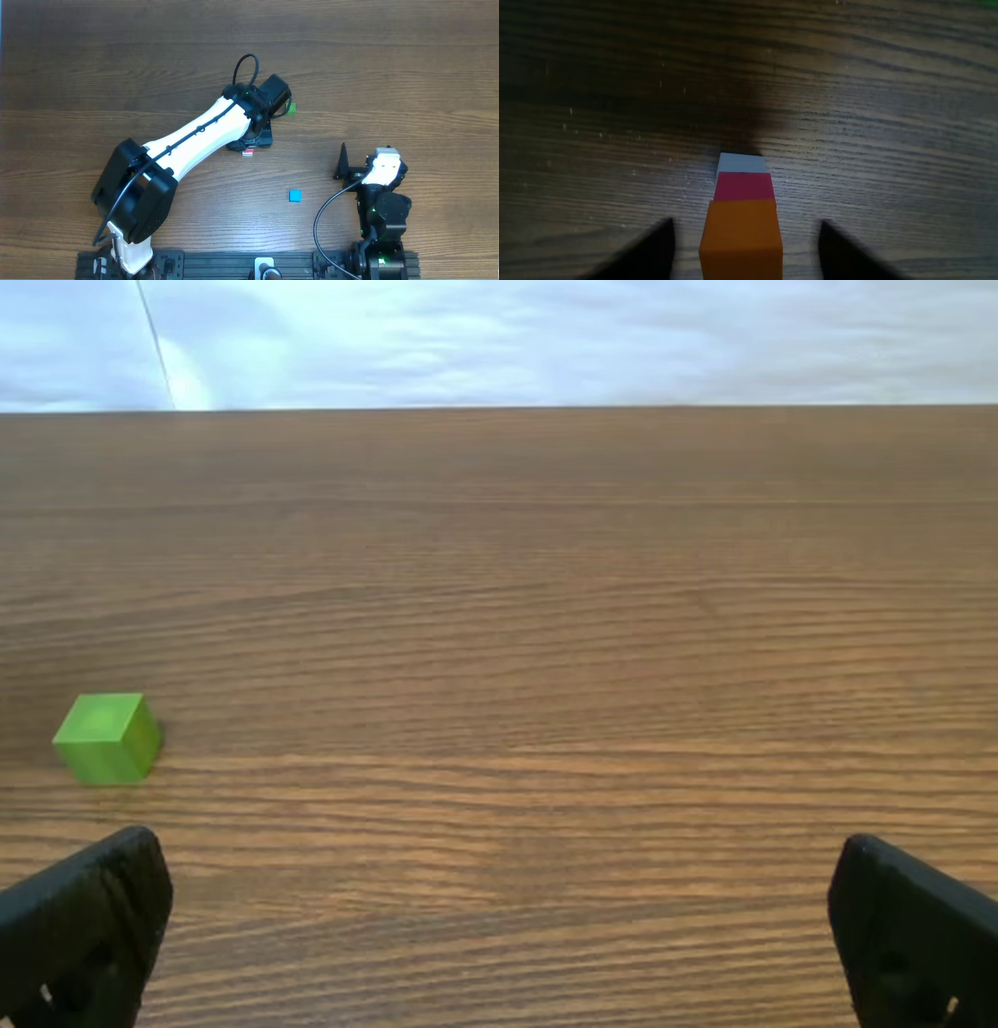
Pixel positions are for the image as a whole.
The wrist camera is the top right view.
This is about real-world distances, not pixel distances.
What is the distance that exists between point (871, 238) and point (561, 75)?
21.3cm

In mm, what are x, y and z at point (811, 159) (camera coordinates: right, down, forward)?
(41, 11, 150)

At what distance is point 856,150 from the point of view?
0.486 feet

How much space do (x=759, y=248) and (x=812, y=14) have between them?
10.9 centimetres

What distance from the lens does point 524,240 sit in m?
0.171

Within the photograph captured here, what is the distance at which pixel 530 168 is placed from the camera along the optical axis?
0.151 metres

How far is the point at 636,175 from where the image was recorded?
0.153 meters

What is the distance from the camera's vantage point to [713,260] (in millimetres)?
75

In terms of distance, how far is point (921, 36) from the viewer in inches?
4.97

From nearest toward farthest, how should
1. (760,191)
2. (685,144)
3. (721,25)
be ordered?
(760,191) < (721,25) < (685,144)

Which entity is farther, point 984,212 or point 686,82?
point 984,212

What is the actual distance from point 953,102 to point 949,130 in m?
0.016

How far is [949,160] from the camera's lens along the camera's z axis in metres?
0.150

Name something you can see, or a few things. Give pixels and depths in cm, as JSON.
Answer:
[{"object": "white cube", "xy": [741, 162], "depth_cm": 13.9}, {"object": "orange cube", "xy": [741, 238], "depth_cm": 7.8}, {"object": "red cube", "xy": [745, 186], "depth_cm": 10.6}]

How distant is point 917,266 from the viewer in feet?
0.591

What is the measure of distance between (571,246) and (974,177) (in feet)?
0.878

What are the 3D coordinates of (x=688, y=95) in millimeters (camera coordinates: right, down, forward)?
(-29, -25, 136)

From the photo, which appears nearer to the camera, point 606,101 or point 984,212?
point 606,101
